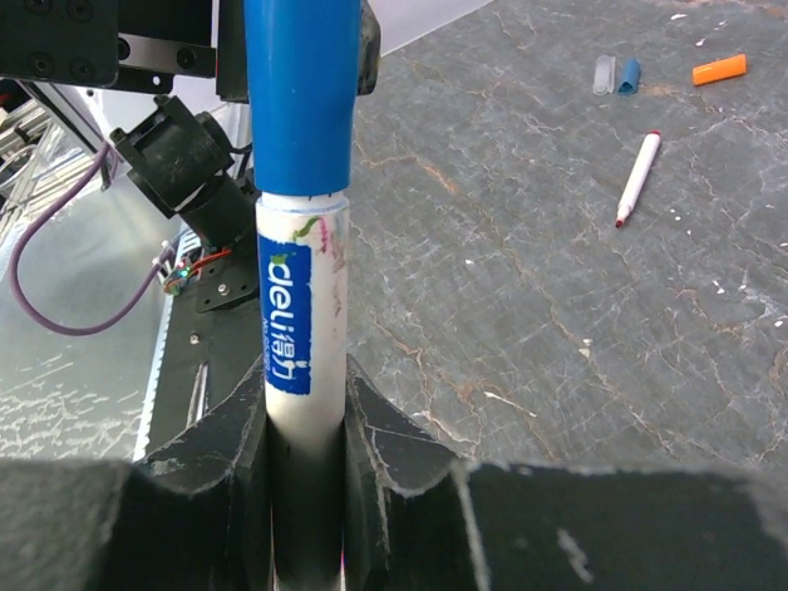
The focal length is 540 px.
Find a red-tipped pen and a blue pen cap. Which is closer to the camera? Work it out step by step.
Red-tipped pen: at (638, 176), depth ≈ 36.3 cm
Blue pen cap: at (301, 94), depth ≈ 7.0 cm
Compare the depths: 7.0 < 36.3
Answer: blue pen cap
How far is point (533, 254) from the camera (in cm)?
37.4
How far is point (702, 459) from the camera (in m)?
0.26
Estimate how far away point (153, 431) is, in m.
0.44
